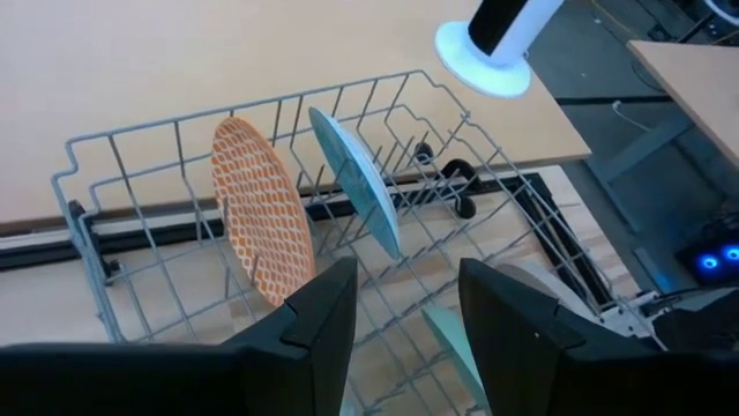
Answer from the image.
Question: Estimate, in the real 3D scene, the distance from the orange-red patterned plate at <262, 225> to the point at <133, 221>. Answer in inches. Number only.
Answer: 8.5

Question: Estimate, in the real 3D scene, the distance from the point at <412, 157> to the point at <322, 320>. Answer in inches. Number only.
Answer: 24.0

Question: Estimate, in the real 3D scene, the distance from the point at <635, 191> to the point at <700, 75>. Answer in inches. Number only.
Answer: 30.5

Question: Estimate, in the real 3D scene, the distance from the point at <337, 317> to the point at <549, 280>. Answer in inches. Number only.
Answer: 15.7

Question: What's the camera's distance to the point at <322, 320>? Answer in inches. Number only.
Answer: 2.7

